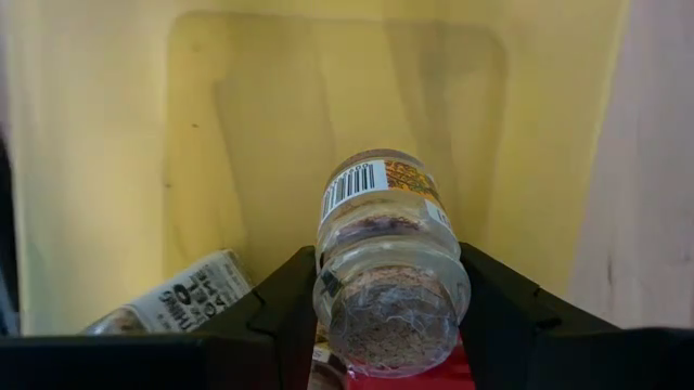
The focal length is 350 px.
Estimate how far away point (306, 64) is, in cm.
17.0
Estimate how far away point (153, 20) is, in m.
0.176
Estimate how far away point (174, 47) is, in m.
0.176
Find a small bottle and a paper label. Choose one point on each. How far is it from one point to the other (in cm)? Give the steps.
Small bottle: at (392, 288), depth: about 7.4 cm
Paper label: at (203, 290), depth: about 14.7 cm
Offset in the image plane: about 7.3 cm
Depth offset = 14.7 - 7.4 = 7.3 cm
Straight-line distance = sqrt(offset in the image plane^2 + depth offset^2) = sqrt(7.3^2 + 7.3^2) = 10.3 cm
